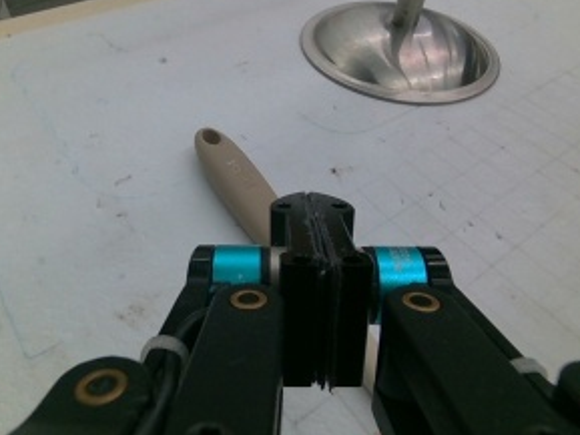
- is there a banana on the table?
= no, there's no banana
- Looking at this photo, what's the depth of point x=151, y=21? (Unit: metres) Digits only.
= 0.340
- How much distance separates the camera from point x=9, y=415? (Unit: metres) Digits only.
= 0.150
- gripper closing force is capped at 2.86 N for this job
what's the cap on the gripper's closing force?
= the closing force is capped at 2.86 N.
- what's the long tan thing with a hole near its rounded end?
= a utensil handle
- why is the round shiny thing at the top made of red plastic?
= it's not red plastic, it's silver and looks like metal.
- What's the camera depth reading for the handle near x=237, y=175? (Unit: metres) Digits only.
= 0.215
